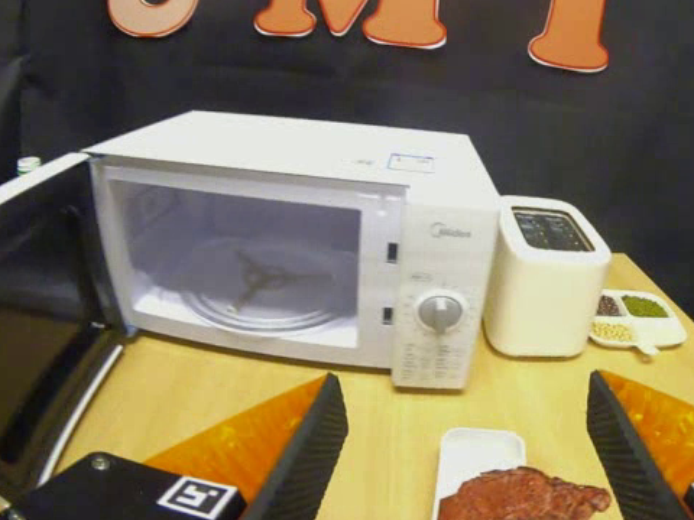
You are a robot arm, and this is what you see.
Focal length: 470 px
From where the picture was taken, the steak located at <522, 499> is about 25.6cm away.
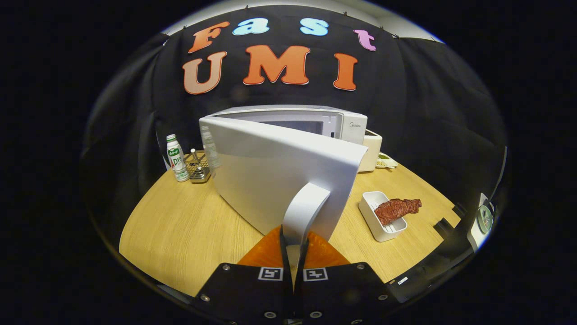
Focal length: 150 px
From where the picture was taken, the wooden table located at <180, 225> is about 25.1cm away.
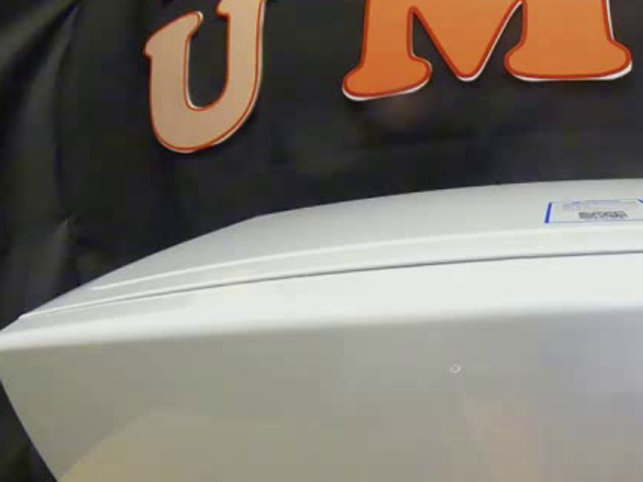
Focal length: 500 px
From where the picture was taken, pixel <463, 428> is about 10.9cm away.
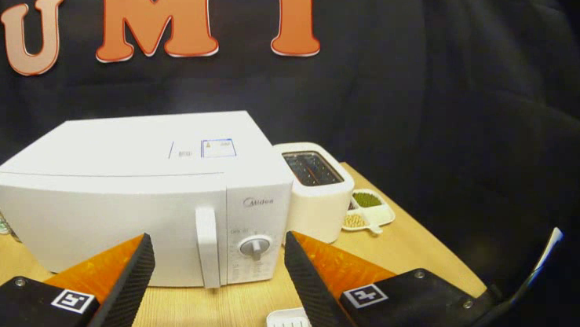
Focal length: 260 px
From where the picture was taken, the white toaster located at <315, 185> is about 40.8cm away.
